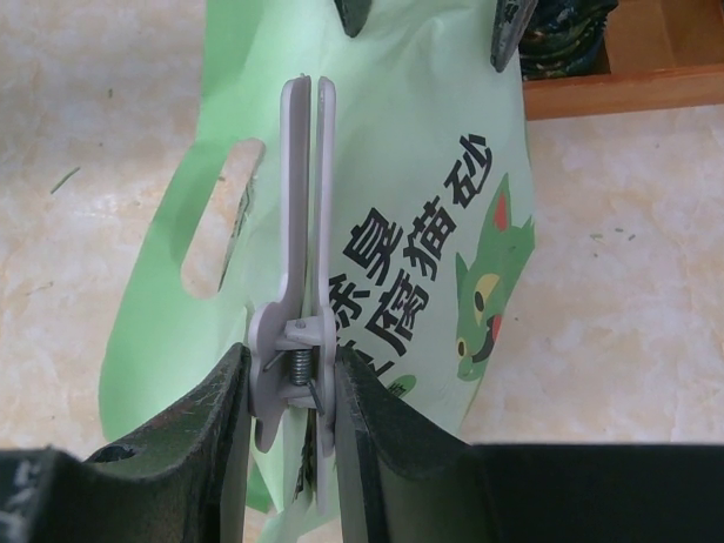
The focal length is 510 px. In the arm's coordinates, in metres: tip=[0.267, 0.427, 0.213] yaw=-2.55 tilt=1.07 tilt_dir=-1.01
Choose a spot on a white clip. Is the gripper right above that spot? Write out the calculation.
White clip: pixel (292, 328)
Going straight down, the gripper lands at: (298, 355)
Offset right in the picture ≈ -0.003 m
Offset up in the picture ≈ 0.007 m
Picture right, in the arm's axes = (cos(yaw), sin(yaw)) = (cos(-2.55), sin(-2.55)) = (-0.830, -0.558)
Picture up, in the arm's axes = (-sin(yaw), cos(yaw)) = (0.558, -0.830)
Move = offset right × picture right + offset up × picture up = -0.003 × (-0.830, -0.558) + 0.007 × (0.558, -0.830) = (0.006, -0.004) m
Goal = tip + move = (0.267, 0.427) + (0.006, -0.004) = (0.273, 0.423) m
Distance to move = √(0.006² + (-0.004)²) = 0.007 m
Lined up (within 0.02 m)? 0.007 < 0.02, so yes
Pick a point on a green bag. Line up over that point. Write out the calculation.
Green bag: pixel (430, 249)
Going straight down, the gripper lands at: (298, 355)
Offset right in the picture ≈ 0.051 m
Offset up in the picture ≈ 0.043 m
Picture right, in the arm's axes = (cos(yaw), sin(yaw)) = (cos(-2.55), sin(-2.55)) = (-0.830, -0.558)
Picture up, in the arm's axes = (-sin(yaw), cos(yaw)) = (0.558, -0.830)
Move = offset right × picture right + offset up × picture up = 0.051 × (-0.830, -0.558) + 0.043 × (0.558, -0.830) = (-0.018, -0.064) m
Goal = tip + move = (0.267, 0.427) + (-0.018, -0.064) = (0.249, 0.363) m
Distance to move = √((-0.018)² + (-0.064)²) = 0.066 m
Lined up before the move (within 0.02 m)? 0.066 ≥ 0.02, so no
